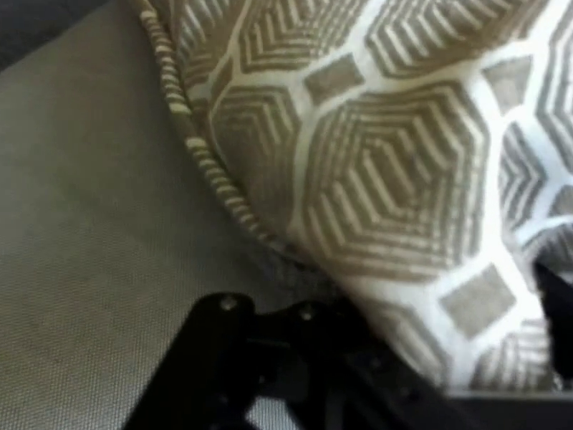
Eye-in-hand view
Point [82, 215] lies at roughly 0.264 meters from the camera.
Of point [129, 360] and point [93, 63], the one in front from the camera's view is point [129, 360].
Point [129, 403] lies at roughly 0.219 meters from the camera.
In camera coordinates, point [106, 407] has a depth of 0.219 meters.
